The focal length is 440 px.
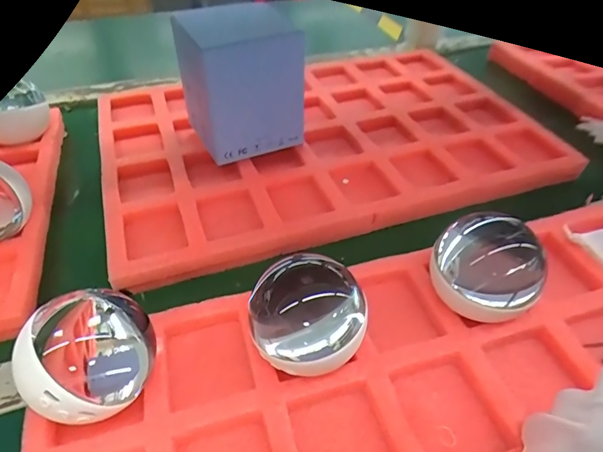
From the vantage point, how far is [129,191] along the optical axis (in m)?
0.449

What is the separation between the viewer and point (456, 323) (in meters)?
0.318

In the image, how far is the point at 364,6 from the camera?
849 millimetres

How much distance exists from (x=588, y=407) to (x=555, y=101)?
460 mm

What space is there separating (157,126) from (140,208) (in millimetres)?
144

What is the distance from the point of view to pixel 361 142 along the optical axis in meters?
0.496

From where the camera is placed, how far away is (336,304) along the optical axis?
0.280 meters

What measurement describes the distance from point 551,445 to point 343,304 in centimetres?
13.0

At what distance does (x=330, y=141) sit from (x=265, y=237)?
20.4cm

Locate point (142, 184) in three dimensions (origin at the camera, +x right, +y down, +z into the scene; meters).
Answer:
(-0.164, -0.042, 0.454)

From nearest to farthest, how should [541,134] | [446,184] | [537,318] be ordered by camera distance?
[537,318] < [446,184] < [541,134]

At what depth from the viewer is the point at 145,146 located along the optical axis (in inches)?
19.73

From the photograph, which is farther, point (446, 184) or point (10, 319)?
point (446, 184)

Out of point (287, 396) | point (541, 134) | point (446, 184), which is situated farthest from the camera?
point (541, 134)

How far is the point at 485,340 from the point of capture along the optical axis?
0.307 m

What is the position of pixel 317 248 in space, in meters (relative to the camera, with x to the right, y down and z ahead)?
(0.015, 0.021, 0.422)

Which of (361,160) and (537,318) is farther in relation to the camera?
(361,160)

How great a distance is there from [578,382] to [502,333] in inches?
2.29

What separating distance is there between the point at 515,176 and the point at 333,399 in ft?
1.037

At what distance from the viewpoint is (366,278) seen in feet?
1.156

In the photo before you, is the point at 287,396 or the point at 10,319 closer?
the point at 287,396

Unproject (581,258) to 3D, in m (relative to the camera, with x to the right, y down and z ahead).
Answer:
(0.236, 0.027, 0.372)

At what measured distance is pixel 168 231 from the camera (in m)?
0.399
